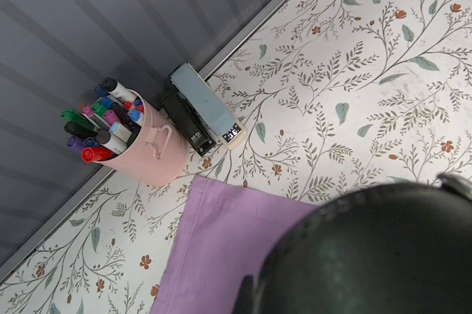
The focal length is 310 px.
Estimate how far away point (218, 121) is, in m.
0.412
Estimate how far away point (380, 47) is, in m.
0.463
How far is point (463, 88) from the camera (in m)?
0.408
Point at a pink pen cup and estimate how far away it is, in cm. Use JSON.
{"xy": [152, 159], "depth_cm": 40.4}
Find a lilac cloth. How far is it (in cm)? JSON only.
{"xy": [234, 221], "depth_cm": 41.0}
